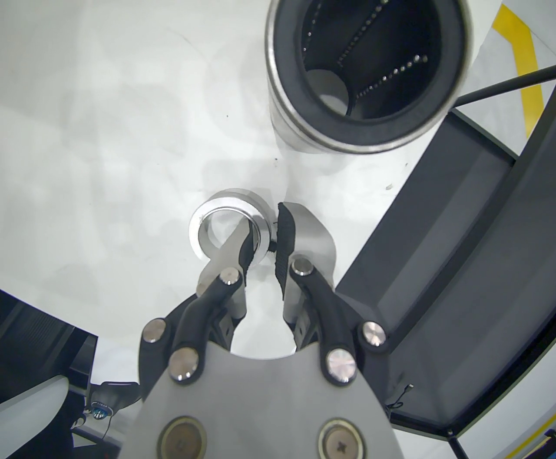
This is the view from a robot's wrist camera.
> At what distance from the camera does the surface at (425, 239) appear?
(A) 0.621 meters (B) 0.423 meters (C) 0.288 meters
(A) 0.621 meters
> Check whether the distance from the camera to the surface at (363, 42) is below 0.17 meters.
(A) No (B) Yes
(B) Yes
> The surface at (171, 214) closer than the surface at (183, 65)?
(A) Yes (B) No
(B) No
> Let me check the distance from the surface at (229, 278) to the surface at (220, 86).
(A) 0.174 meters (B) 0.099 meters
(B) 0.099 meters
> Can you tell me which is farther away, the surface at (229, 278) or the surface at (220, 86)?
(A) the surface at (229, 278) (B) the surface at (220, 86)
(B) the surface at (220, 86)
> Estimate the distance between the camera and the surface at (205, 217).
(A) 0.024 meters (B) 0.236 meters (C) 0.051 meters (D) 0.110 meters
(D) 0.110 meters
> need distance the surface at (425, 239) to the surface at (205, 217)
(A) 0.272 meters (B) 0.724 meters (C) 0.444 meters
(B) 0.724 meters
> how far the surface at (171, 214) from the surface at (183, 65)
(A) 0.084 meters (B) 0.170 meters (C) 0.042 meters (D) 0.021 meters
(A) 0.084 meters
